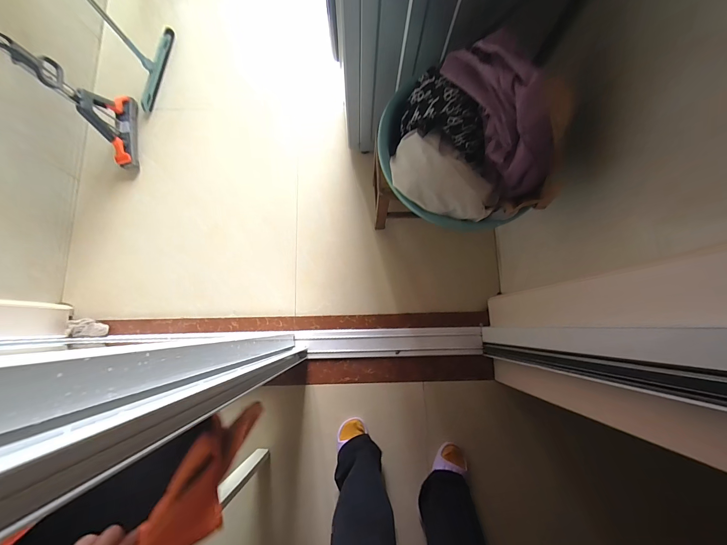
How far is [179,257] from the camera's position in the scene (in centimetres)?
109.8

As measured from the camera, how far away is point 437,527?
76.4 cm

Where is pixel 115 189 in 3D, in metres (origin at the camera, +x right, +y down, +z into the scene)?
(-0.988, -0.329, 1.252)

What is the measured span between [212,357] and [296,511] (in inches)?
30.36

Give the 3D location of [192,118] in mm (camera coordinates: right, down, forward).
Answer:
(-688, -620, 1268)

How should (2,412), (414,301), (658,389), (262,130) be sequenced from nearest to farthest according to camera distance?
(2,412) → (658,389) → (414,301) → (262,130)

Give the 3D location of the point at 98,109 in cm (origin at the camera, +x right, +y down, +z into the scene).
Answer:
(-92.0, -56.5, 109.1)

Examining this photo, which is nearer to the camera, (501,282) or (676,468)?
(676,468)

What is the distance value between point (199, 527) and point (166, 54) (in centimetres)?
161.2

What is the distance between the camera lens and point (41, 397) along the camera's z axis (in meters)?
0.21

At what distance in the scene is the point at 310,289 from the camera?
108.7 cm

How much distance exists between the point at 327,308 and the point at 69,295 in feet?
2.96

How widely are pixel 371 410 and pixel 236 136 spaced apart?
1.16 m

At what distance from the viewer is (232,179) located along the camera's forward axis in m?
1.19

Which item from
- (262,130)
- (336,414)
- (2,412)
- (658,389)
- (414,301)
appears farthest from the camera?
(262,130)

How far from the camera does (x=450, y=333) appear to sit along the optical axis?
104.5cm

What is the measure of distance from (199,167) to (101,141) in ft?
1.33

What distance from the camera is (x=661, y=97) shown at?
52.1cm

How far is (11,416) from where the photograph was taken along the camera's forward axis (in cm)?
19.5

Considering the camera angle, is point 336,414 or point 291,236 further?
point 291,236

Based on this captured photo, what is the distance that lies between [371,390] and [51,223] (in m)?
1.25

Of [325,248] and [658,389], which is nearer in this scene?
[658,389]

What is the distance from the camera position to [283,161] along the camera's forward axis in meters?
1.23
